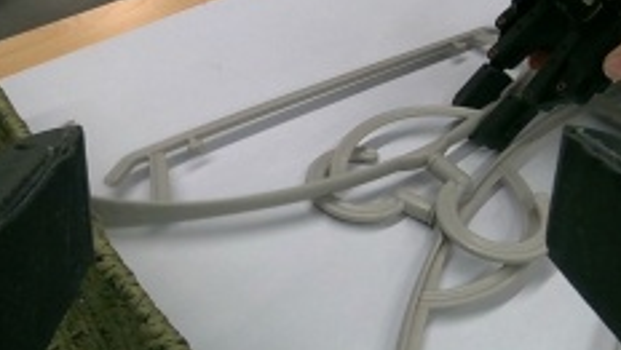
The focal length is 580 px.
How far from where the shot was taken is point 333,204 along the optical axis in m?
0.34

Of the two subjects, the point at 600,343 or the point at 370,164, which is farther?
the point at 370,164

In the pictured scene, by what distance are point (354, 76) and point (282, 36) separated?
89 millimetres

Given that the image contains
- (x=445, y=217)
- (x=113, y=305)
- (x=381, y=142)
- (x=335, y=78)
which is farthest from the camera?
(x=335, y=78)

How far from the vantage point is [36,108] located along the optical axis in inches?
15.83

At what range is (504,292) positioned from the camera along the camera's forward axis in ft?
1.02

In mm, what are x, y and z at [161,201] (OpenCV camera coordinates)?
(-85, 15, 327)

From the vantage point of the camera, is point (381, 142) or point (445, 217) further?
point (381, 142)

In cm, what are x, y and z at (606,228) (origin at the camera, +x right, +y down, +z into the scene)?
(4.3, 0.7, 8.9)

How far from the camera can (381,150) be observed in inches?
15.14

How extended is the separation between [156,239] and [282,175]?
0.09 m

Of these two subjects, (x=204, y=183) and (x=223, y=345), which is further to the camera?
(x=204, y=183)

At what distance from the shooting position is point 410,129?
40.0 centimetres

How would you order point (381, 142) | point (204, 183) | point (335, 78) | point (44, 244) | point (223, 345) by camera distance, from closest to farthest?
1. point (44, 244)
2. point (223, 345)
3. point (204, 183)
4. point (381, 142)
5. point (335, 78)

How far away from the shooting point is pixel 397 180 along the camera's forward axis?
0.36 meters

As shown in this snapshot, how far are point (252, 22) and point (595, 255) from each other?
17.34 inches

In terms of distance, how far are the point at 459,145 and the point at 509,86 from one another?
0.160 ft

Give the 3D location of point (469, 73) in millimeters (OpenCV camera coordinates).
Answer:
(121, -79, 450)

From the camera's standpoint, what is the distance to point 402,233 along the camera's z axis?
1.096 feet

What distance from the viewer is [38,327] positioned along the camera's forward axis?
0.263ft

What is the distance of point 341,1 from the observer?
0.53 meters

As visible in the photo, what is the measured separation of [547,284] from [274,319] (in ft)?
0.46

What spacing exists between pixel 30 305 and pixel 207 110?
0.34 meters
